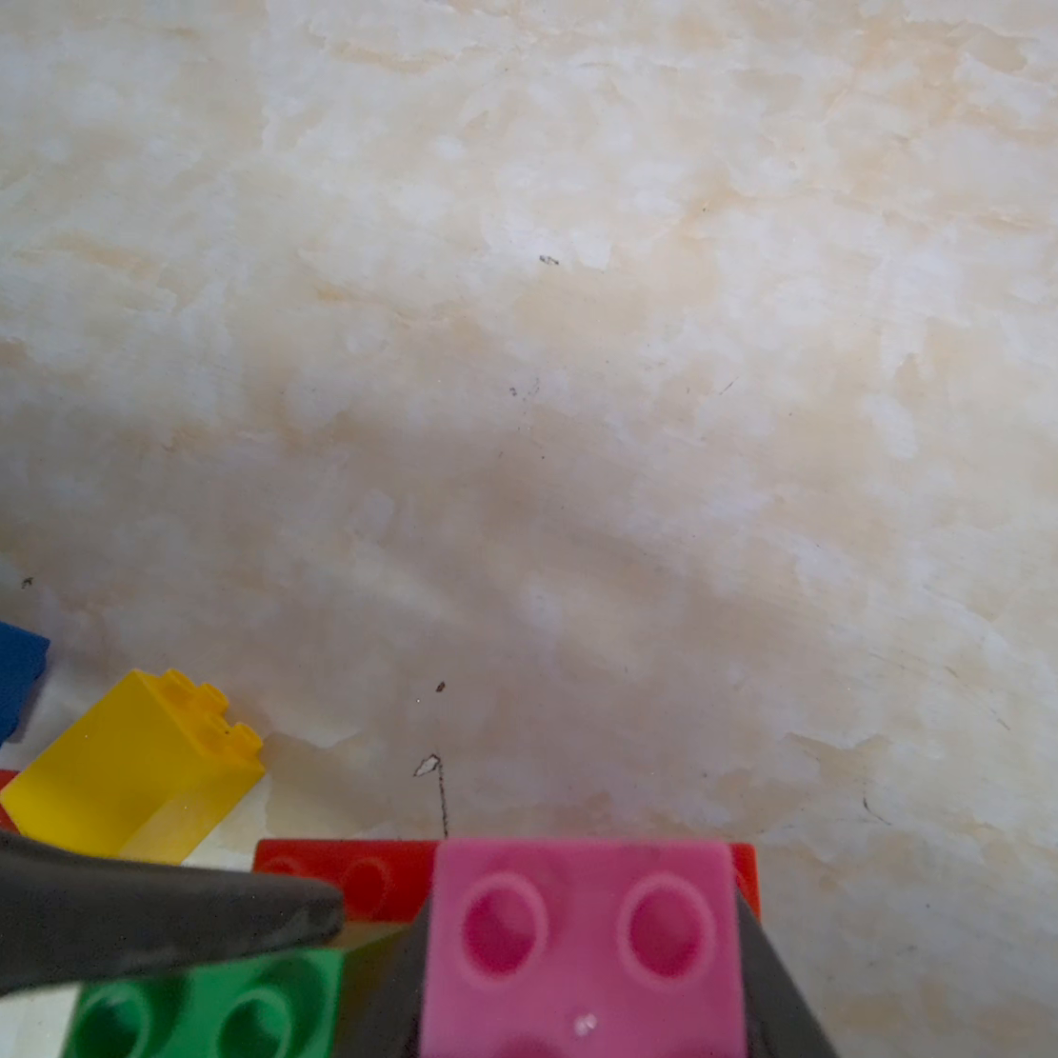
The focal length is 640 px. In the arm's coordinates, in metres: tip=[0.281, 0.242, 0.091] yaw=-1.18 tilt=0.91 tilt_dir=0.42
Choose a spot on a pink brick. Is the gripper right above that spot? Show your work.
Pink brick: pixel (584, 988)
Going straight down, the gripper lands at: (588, 915)
Error right in the picture ≈ 0.001 m
Error up in the picture ≈ -0.005 m
Picture right, in the arm's axes = (cos(yaw), sin(yaw)) = (cos(-1.18), sin(-1.18)) = (0.381, -0.925)
Picture up, in the arm's axes = (-sin(yaw), cos(yaw)) = (0.925, 0.381)
Move = error right × picture right + error up × picture up = 0.001 × (0.381, -0.925) + (-0.005) × (0.925, 0.381) = (-0.004, -0.003) m
Goal = tip + move = (0.281, 0.242) + (-0.004, -0.003) = (0.277, 0.239) m
Length of the move = √((-0.004)² + (-0.003)²) = 0.005 m
Lined up (within 0.02 m)? 0.005 < 0.02, so yes
